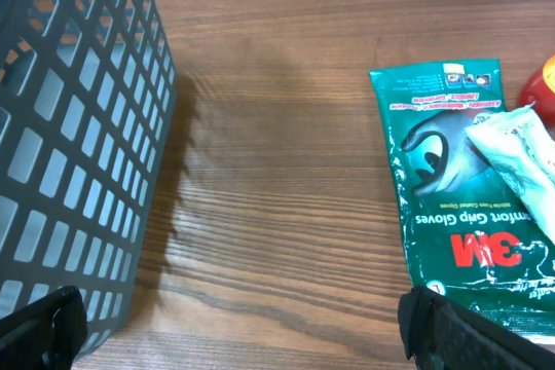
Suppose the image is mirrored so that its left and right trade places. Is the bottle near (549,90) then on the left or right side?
Left
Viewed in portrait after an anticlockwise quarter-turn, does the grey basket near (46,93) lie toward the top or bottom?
Bottom
